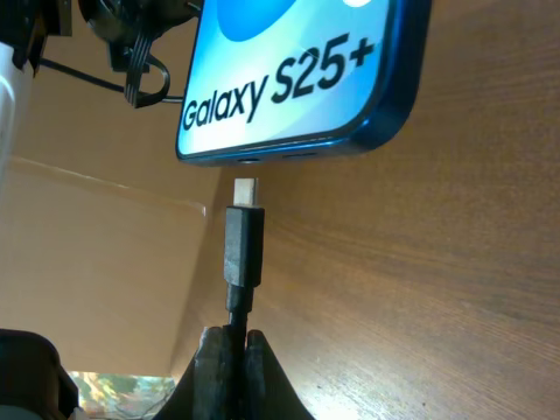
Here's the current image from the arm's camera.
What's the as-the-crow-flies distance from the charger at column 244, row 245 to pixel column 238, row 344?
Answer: Approximately 2 cm.
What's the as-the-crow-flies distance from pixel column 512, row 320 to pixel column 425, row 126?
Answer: Approximately 20 cm.
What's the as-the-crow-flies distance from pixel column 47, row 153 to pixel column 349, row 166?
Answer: Approximately 58 cm.
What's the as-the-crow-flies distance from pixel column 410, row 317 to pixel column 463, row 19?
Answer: Approximately 30 cm.
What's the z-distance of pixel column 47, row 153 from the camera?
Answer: Roughly 69 cm from the viewpoint.
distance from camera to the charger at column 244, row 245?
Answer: 9 cm, roughly.
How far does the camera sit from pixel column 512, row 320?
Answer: 29 cm or so.
